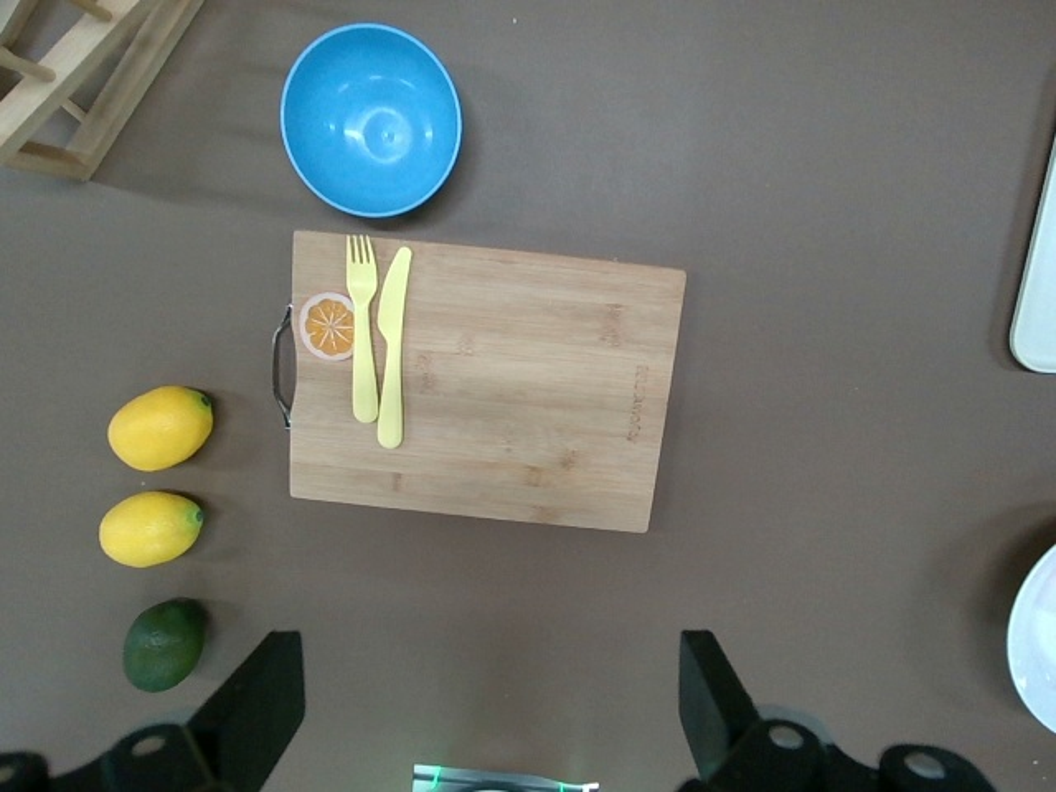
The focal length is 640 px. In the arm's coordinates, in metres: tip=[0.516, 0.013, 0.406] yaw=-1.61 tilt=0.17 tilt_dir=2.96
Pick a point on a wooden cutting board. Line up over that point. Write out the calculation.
Wooden cutting board: at (540, 355)
Going straight down, the gripper lands at: (531, 355)
Gap right in the image ≈ 0.007 m
Gap up in the image ≈ -0.001 m
Image right, in the arm's axes = (cos(yaw), sin(yaw)) = (cos(-1.61), sin(-1.61)) = (-0.039, -0.999)
Image up, in the arm's axes = (-sin(yaw), cos(yaw)) = (0.999, -0.039)
Move = gap right × image right + gap up × image up = 0.007 × (-0.039, -0.999) + (-0.001) × (0.999, -0.039) = (-0.001, -0.007) m
Goal = tip + move = (0.516, 0.013) + (-0.001, -0.007) = (0.515, 0.006) m
Distance to move = √((-0.001)² + (-0.007)²) = 0.007 m
Lined up before moving (within 0.02 m)? 0.007 < 0.02, so yes
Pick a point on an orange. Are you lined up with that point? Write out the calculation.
Orange: at (327, 334)
Going straight down, the gripper lands at: (531, 355)
Gap right in the image ≈ -0.171 m
Gap up in the image ≈ 0.023 m
Image right, in the arm's axes = (cos(yaw), sin(yaw)) = (cos(-1.61), sin(-1.61)) = (-0.039, -0.999)
Image up, in the arm's axes = (-sin(yaw), cos(yaw)) = (0.999, -0.039)
Move = gap right × image right + gap up × image up = -0.171 × (-0.039, -0.999) + 0.023 × (0.999, -0.039) = (0.030, 0.170) m
Goal = tip + move = (0.516, 0.013) + (0.030, 0.170) = (0.546, 0.183) m
Distance to move = √(0.030² + 0.170²) = 0.173 m
Lined up (within 0.02 m)? 0.173 ≥ 0.02, so no
